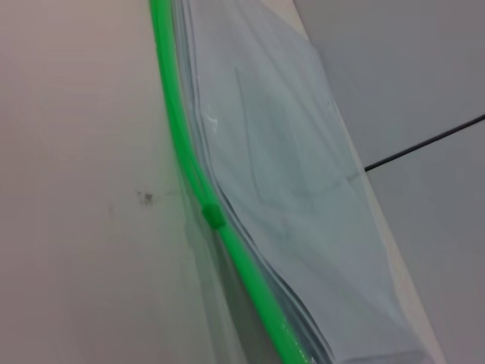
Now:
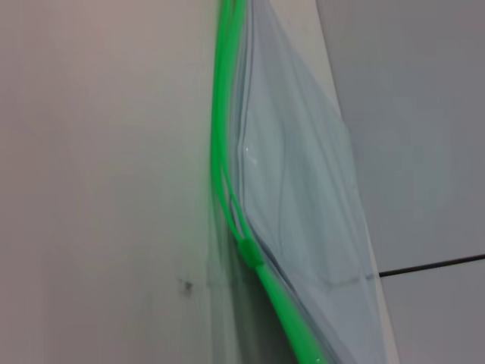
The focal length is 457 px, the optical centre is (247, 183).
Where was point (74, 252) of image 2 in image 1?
[32, 180]
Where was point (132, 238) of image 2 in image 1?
[84, 164]
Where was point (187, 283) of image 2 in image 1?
[147, 195]
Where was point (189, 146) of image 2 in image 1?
[127, 81]
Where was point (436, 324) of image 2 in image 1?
[423, 201]
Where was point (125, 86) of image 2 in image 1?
[49, 39]
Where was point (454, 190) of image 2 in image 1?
[419, 73]
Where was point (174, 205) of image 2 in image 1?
[121, 133]
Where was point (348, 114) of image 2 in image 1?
[309, 23]
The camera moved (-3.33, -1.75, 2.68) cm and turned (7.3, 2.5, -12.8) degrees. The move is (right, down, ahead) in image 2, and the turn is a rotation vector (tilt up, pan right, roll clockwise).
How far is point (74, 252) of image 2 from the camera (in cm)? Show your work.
Match in image 1: (32, 180)
Lens distortion: small
Corrected for the turn = (32, 180) rotated by (-7.3, -2.5, 12.8) degrees = (7, 187)
Shift in x = 7 - 74 = -67 px
Pixels from centre = 7 - 247 = -240 px
Depth = (focal length * move right - pixels from centre * move ahead) / shift = (457 * (-3.33) - (-240) * 2.68) / (-67) = (-1521.81 - (-643.2)) / (-67) = -878.61 / (-67) = 13.1 cm
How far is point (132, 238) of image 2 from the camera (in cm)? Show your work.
Match in image 1: (84, 164)
Lens distortion: small
Corrected for the turn = (84, 164) rotated by (-7.3, -2.5, 12.8) degrees = (64, 184)
Shift in x = 64 - 132 = -68 px
Pixels from centre = 64 - 247 = -183 px
Depth = (focal length * move right - pixels from centre * move ahead) / shift = (457 * (-3.33) - (-183) * 2.68) / (-68) = (-1521.81 - (-490.44)) / (-68) = -1031.37 / (-68) = 15.2 cm
